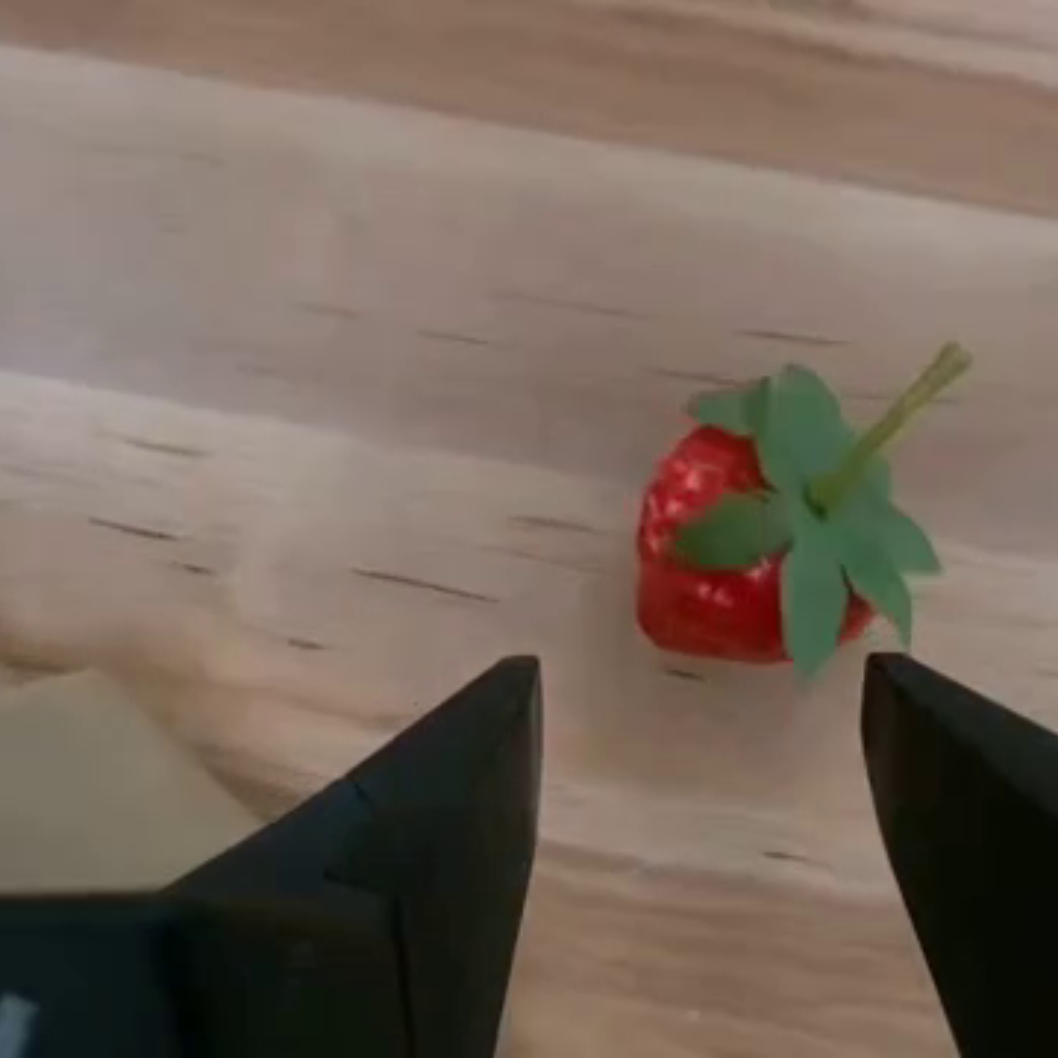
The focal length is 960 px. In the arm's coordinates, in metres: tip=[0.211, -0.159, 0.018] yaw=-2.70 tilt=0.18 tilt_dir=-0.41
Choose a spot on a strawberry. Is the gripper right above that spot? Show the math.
Strawberry: at (786, 548)
Where the gripper would land: (719, 663)
Gap right in the picture ≈ 0.007 m
Gap up in the picture ≈ 0.015 m
Picture right, in the arm's axes = (cos(yaw), sin(yaw)) = (cos(-2.70), sin(-2.70)) = (-0.904, -0.427)
Picture up, in the arm's axes = (-sin(yaw), cos(yaw)) = (0.427, -0.904)
Move = gap right × picture right + gap up × picture up = 0.007 × (-0.904, -0.427) + 0.015 × (0.427, -0.904) = (0.000, -0.017) m
Goal = tip + move = (0.211, -0.159) + (0.000, -0.017) = (0.211, -0.176) m
Distance to move = √(0.000² + (-0.017)²) = 0.017 m
Lined up (within 0.02 m)? 0.017 < 0.02, so yes
